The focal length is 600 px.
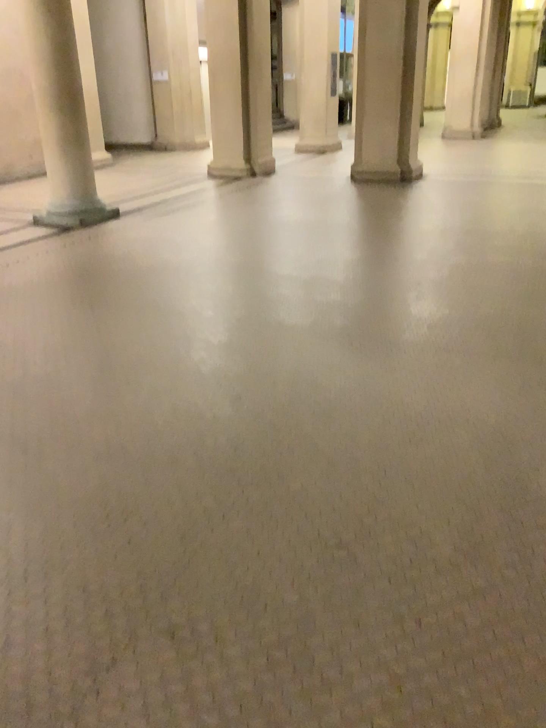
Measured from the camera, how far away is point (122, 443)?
8.89ft

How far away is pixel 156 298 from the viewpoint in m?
4.66

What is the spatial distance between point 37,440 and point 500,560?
6.58 feet

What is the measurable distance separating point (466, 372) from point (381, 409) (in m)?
0.68

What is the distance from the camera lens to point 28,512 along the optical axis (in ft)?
7.51

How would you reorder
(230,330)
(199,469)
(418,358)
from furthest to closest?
1. (230,330)
2. (418,358)
3. (199,469)

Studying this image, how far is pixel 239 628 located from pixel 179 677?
0.22 meters

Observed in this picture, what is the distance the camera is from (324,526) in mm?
2170

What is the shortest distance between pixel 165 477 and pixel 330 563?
31.6 inches

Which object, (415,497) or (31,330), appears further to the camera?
(31,330)

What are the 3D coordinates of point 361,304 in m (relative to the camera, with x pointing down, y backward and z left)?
(-0.38, -4.44, -0.66)

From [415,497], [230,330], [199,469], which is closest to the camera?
[415,497]

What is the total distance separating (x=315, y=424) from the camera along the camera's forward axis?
2.83 m

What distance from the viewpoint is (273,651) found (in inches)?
66.3

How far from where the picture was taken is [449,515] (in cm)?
221

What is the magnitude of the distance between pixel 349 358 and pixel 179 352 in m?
1.03

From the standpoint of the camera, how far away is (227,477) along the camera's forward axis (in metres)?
2.45

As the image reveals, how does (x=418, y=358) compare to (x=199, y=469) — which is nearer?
(x=199, y=469)

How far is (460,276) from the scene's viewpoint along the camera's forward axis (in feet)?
16.3

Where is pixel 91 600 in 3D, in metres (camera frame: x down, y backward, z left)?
(0.76, -1.88, 0.56)

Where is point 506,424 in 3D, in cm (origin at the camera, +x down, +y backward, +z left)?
(31, -279, -108)

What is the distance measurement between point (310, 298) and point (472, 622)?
3088 millimetres

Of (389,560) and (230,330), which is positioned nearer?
(389,560)
